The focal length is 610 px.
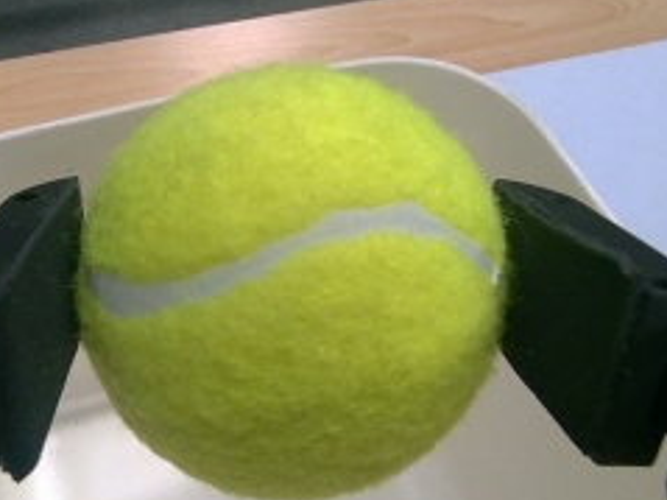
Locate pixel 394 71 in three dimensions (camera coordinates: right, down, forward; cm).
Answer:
(1.5, -4.7, 16.5)

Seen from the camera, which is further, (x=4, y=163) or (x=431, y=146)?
(x=4, y=163)

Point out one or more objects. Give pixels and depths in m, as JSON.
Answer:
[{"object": "held ball", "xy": [291, 277], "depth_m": 0.063}]

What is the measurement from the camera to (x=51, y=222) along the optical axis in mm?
86

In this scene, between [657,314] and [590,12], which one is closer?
[657,314]

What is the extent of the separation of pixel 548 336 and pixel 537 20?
405 mm

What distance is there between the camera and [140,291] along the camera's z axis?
2.64 inches

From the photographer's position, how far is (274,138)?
2.60 inches

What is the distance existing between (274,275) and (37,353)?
4.1 cm

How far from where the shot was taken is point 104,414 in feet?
0.799

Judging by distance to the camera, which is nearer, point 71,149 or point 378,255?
point 378,255

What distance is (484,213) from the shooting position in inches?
3.05

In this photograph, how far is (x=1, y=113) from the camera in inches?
13.29

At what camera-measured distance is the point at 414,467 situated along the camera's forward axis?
0.813ft

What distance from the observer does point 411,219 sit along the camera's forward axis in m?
0.067

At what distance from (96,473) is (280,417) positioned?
0.202 metres

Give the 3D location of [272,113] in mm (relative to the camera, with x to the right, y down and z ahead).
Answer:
(-7, -15, 68)
